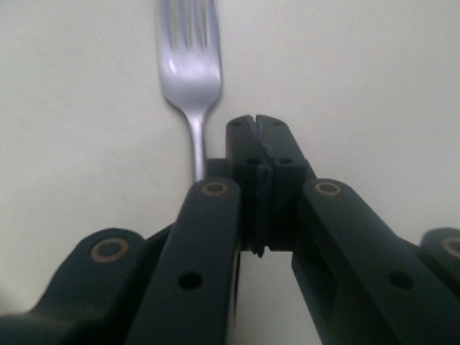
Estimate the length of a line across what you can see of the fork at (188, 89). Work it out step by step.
Real size ≈ 2.3 cm
Edge pixels: (162, 91), (221, 87)
Size in the image = √((221 − 162)² + (91 − 87)²) = 59 px
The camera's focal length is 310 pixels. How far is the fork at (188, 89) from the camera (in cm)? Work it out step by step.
Distance from the camera = focal length × real size ÷ size in the image = 310 × 2.3 ÷ 59 = 12.1 cm
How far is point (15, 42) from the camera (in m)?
0.12
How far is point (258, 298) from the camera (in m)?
0.13
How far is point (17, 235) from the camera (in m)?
0.11
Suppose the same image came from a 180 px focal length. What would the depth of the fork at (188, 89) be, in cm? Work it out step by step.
Distance from the camera = focal length × real size ÷ size in the image = 180 × 2.3 ÷ 59 = 7.0 cm
